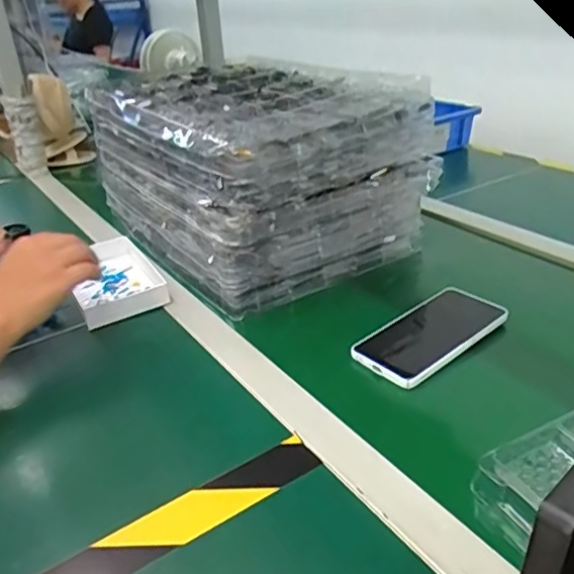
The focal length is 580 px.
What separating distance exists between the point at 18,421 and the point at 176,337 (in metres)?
0.18

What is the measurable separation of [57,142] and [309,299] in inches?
36.63

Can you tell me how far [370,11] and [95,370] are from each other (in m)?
1.34

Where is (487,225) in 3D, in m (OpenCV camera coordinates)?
(0.269, -0.082, 0.780)

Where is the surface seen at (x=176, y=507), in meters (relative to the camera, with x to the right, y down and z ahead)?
(-0.081, 0.161, 0.424)

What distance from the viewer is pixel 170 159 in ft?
2.50

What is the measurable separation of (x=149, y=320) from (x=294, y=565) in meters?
0.36

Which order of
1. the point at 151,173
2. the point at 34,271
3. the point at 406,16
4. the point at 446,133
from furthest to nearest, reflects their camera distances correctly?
1. the point at 406,16
2. the point at 446,133
3. the point at 151,173
4. the point at 34,271

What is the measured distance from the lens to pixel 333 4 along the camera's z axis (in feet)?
5.04

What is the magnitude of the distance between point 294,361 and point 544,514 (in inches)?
24.42

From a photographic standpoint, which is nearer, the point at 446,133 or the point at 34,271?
the point at 34,271

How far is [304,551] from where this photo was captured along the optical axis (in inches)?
15.51

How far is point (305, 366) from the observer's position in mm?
790

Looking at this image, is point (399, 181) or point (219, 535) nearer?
point (219, 535)

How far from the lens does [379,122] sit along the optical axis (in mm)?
716

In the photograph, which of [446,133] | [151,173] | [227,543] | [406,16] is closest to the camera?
[227,543]

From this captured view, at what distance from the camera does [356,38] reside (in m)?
1.63

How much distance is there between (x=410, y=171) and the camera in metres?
0.74

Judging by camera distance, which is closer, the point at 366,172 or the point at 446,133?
the point at 366,172

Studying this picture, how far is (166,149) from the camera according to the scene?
749 millimetres

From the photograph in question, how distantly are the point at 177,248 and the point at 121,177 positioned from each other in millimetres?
240

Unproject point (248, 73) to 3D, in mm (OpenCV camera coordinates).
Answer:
(-65, -359, 977)

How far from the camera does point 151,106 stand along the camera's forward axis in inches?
33.68
